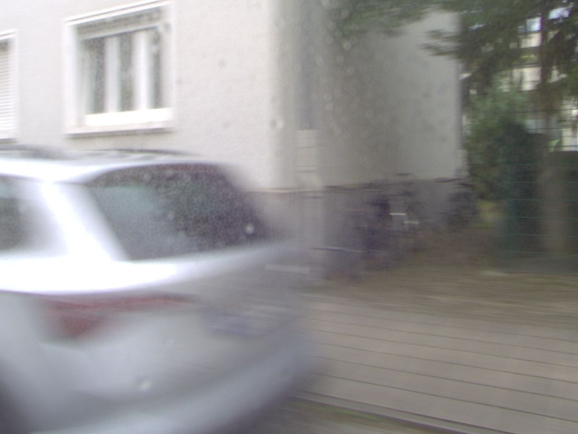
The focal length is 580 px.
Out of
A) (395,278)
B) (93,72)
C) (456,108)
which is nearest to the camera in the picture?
(395,278)

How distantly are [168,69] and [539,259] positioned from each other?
5697mm

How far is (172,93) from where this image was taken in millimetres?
6893

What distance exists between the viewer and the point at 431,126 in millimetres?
12667

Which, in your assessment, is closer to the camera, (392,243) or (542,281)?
(542,281)

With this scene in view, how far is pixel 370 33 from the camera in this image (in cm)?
641

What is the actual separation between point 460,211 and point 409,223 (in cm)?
345

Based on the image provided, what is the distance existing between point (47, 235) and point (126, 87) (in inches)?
232

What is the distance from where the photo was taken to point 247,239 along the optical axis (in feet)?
8.19

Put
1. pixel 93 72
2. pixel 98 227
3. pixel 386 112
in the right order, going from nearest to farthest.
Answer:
pixel 98 227
pixel 93 72
pixel 386 112

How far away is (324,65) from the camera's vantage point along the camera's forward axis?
7432mm

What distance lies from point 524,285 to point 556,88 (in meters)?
2.41

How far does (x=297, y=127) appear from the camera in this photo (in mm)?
6767

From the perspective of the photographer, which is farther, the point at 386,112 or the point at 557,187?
the point at 386,112

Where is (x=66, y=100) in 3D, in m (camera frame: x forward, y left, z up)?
(7.74, 3.11, 1.56)

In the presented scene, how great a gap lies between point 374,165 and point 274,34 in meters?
3.57

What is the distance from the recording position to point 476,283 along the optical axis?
6956 millimetres

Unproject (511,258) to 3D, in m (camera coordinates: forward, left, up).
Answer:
(8.06, -2.91, -0.51)

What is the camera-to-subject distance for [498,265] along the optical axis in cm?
796

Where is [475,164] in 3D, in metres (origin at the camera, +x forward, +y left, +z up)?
(20.24, -6.23, 1.75)

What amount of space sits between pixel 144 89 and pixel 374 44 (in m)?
3.85

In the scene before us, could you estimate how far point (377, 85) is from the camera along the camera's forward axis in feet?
30.9

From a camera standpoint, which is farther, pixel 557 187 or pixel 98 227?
pixel 557 187
